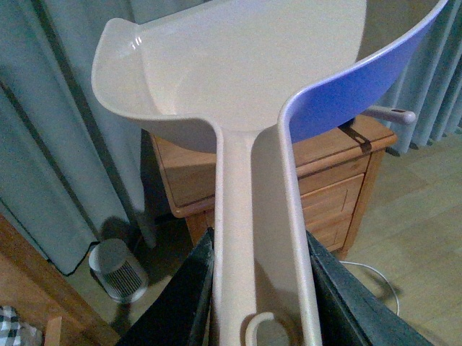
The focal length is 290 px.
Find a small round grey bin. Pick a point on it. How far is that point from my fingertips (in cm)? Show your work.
Where the fingertips would meet: pixel (255, 237), depth ~ 10.2 cm
Small round grey bin: pixel (115, 263), depth ~ 81.9 cm
Forward = object depth - fingertip depth = 81.9 - 10.2 = 71.7 cm
Right of the fingertips ~ -33.6 cm
Down from the fingertips ~ 22.6 cm
Straight-line distance = sqrt(forward**2 + right**2 + down**2) = sqrt(71.7**2 + (-33.6)**2 + 22.6**2) = 82.3 cm
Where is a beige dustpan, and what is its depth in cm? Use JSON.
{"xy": [238, 79], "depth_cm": 21.8}
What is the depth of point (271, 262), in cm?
8.6
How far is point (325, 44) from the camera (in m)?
0.20
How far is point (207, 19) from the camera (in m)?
0.25
